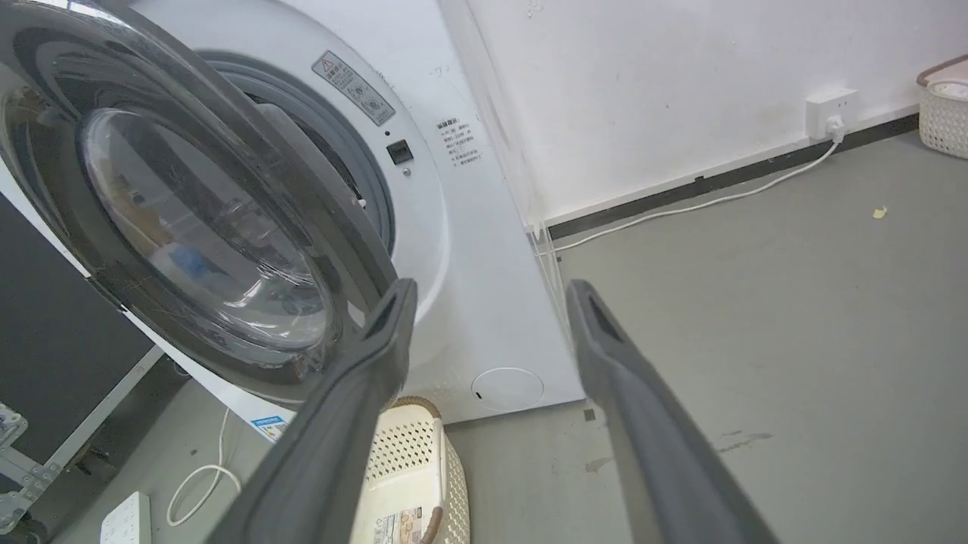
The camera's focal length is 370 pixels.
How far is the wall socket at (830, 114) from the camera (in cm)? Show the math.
Actual size ≈ 11.4 cm
Edges: (805, 114), (857, 114)
Size in the image = 857 - 805 = 52 px
Depth = focal length * actual size / size in the image = 370 * 11.4 / 52 = 81.1 cm
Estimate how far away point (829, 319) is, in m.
0.566
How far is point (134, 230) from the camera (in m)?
0.452
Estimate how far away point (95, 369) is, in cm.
94.9
